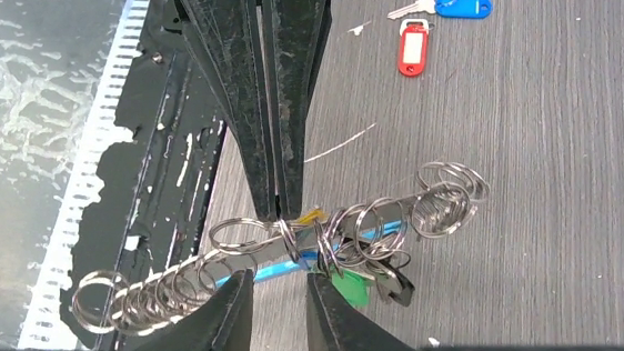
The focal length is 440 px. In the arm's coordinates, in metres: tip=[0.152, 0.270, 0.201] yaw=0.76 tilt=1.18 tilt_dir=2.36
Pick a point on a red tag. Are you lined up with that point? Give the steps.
Red tag: pixel (413, 43)
Where the gripper would land if lowered straight down: (299, 328)
Offset right in the image ≈ 0.103 m
Offset up in the image ≈ 0.240 m
Image right, in the arm's axes = (cos(yaw), sin(yaw)) = (cos(0.76), sin(0.76)) = (0.725, 0.689)
Image up, in the arm's axes = (-sin(yaw), cos(yaw)) = (-0.689, 0.725)
Move = offset right · image right + offset up · image up = 0.103 · (0.725, 0.689) + 0.240 · (-0.689, 0.725) = (-0.091, 0.245) m
Goal = tip + move = (0.152, 0.270) + (-0.091, 0.245) = (0.061, 0.515) m
Length of the move = √((-0.091)² + 0.245²) = 0.261 m
Lined up (within 0.02 m)? 0.261 ≥ 0.02, so no
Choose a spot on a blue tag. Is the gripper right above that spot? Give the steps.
Blue tag: pixel (452, 4)
Where the gripper would land if lowered straight down: (299, 328)
Offset right in the image ≈ 0.141 m
Offset up in the image ≈ 0.280 m
Image right, in the arm's axes = (cos(yaw), sin(yaw)) = (cos(0.76), sin(0.76)) = (0.725, 0.689)
Image up, in the arm's axes = (-sin(yaw), cos(yaw)) = (-0.689, 0.725)
Move = offset right · image right + offset up · image up = 0.141 · (0.725, 0.689) + 0.280 · (-0.689, 0.725) = (-0.091, 0.300) m
Goal = tip + move = (0.152, 0.270) + (-0.091, 0.300) = (0.061, 0.570) m
Length of the move = √((-0.091)² + 0.300²) = 0.313 m
Lined up (within 0.02 m)? 0.313 ≥ 0.02, so no
